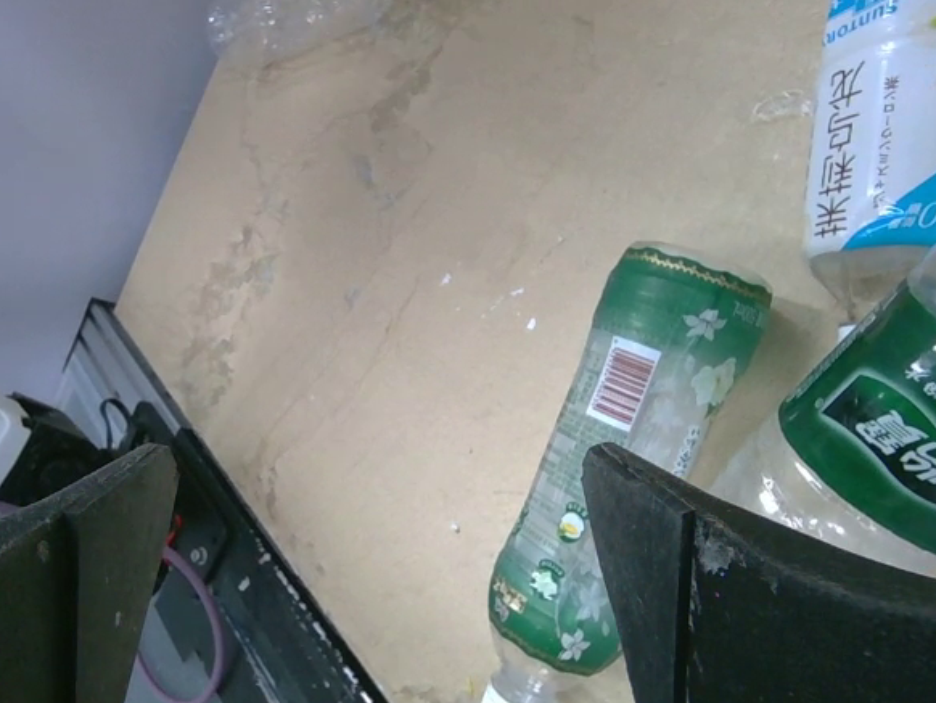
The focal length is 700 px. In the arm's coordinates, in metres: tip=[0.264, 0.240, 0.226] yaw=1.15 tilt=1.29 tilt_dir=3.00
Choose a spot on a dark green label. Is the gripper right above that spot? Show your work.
Dark green label: pixel (909, 420)
Going straight down, the gripper lands at: (730, 517)
Error right in the image ≈ 0.079 m
Error up in the image ≈ 0.015 m
Image right, in the arm's axes = (cos(yaw), sin(yaw)) = (cos(1.15), sin(1.15)) = (0.408, 0.913)
Image up, in the arm's axes = (-sin(yaw), cos(yaw)) = (-0.913, 0.408)
Move = error right * image right + error up * image up = 0.079 * (0.408, 0.913) + 0.015 * (-0.913, 0.408) = (0.019, 0.078) m
Goal = tip + move = (0.264, 0.240) + (0.019, 0.078) = (0.283, 0.318) m
Length of the move = sqrt(0.019^2 + 0.078^2) = 0.080 m
Lined up (within 0.02 m)? 0.080 >= 0.02, so no
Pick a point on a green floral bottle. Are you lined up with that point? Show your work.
Green floral bottle: pixel (681, 316)
Going straight down, the gripper lands at: (730, 517)
Error right in the image ≈ 0.013 m, ignoring height (the point only appears left of the landing spot because of the viewpoint)
Error up in the image ≈ 0.071 m
Image right, in the arm's axes = (cos(yaw), sin(yaw)) = (cos(1.15), sin(1.15)) = (0.408, 0.913)
Image up, in the arm's axes = (-sin(yaw), cos(yaw)) = (-0.913, 0.408)
Move = error right * image right + error up * image up = 0.013 * (0.408, 0.913) + 0.071 * (-0.913, 0.408) = (-0.060, 0.041) m
Goal = tip + move = (0.264, 0.240) + (-0.060, 0.041) = (0.204, 0.281) m
Length of the move = sqrt((-0.060)^2 + 0.041^2) = 0.073 m
Lined up (within 0.02 m)? 0.073 >= 0.02, so no
